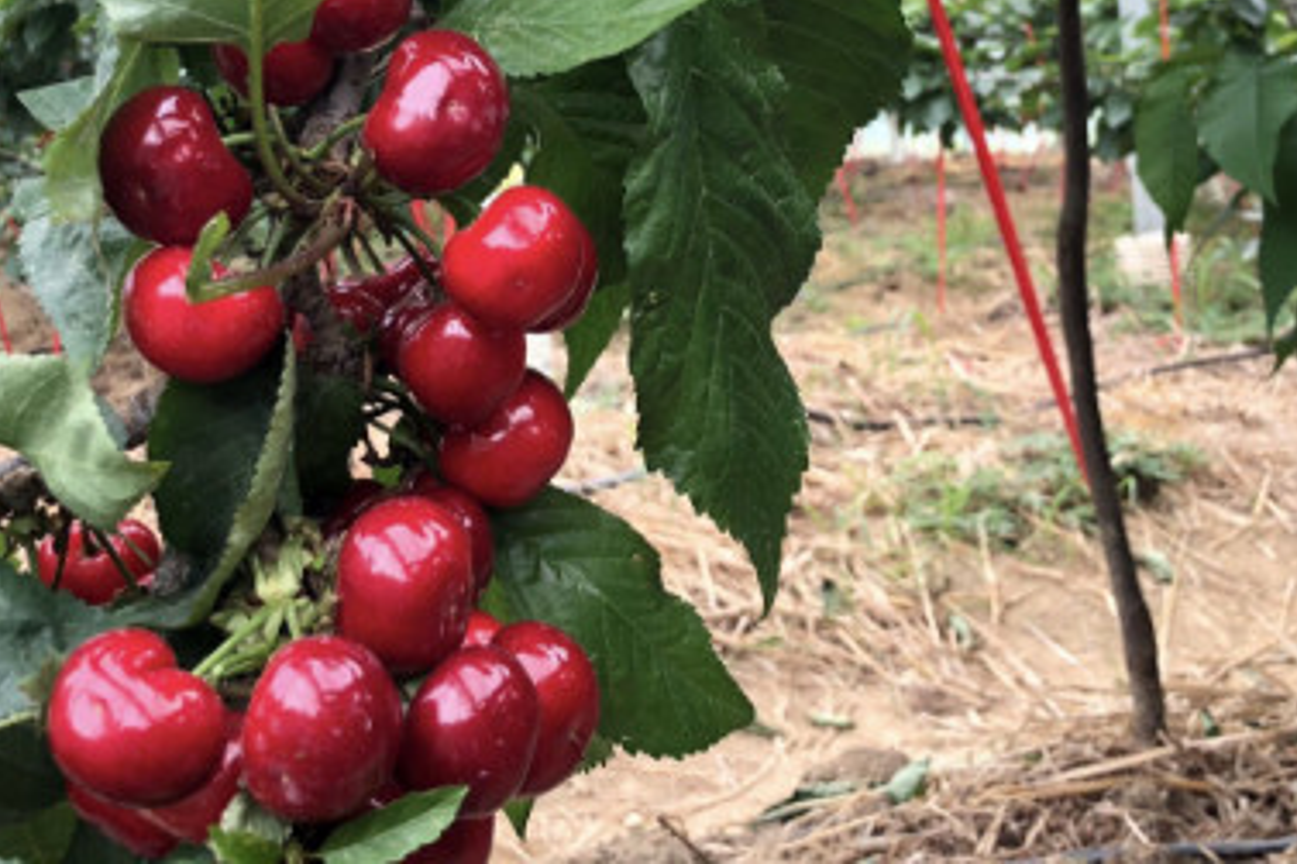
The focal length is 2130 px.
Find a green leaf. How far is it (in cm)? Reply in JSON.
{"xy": [717, 277], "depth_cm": 36.3}
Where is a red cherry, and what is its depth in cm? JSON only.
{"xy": [321, 731], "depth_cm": 28.6}
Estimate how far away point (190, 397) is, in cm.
33.6
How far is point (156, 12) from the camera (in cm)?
30.5
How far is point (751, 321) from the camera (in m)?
0.364
